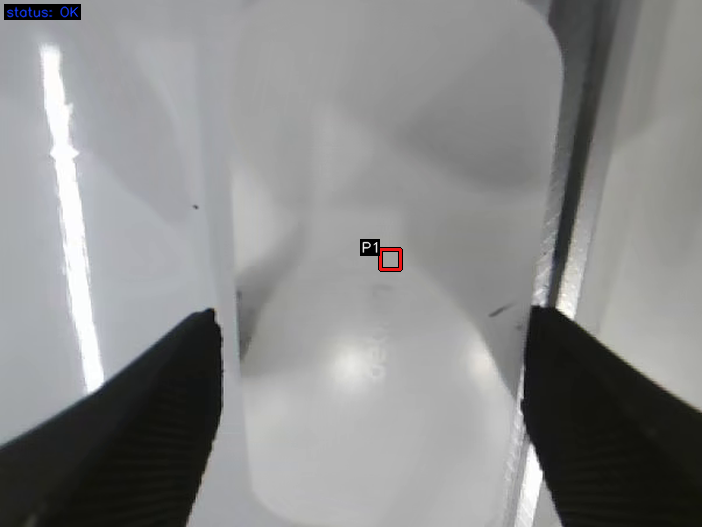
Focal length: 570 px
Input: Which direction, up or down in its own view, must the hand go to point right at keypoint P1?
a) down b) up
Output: b)
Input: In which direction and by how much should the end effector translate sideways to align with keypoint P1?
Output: 0.004 m to the right
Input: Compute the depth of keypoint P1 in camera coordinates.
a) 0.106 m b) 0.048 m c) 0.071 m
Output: a)
